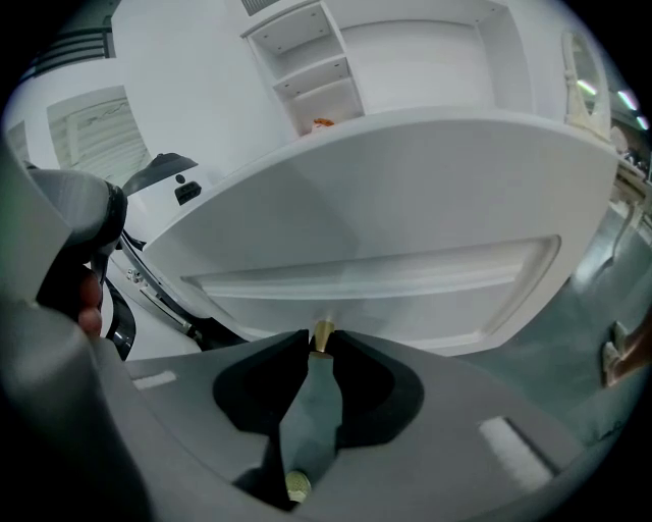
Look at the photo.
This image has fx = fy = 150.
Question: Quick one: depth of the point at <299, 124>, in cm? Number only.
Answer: 50.3

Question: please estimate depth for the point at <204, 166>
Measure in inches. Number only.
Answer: 30.0

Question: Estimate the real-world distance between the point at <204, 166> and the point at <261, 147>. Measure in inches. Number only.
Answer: 18.7

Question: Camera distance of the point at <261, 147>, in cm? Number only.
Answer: 65.1

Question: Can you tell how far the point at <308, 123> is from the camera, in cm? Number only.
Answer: 54.8

